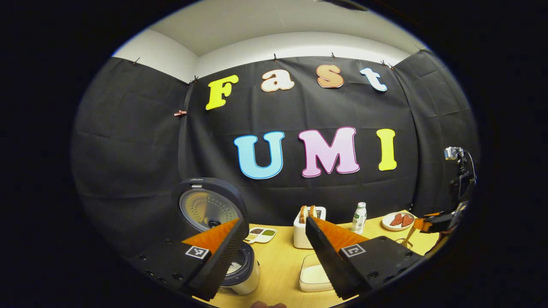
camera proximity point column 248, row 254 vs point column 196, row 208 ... Point column 248, row 254.
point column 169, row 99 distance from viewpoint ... 792 mm.
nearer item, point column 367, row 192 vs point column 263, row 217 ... Point column 367, row 192.
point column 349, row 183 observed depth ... 711 mm.
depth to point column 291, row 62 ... 819 mm.
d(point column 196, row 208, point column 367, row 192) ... 860 mm.
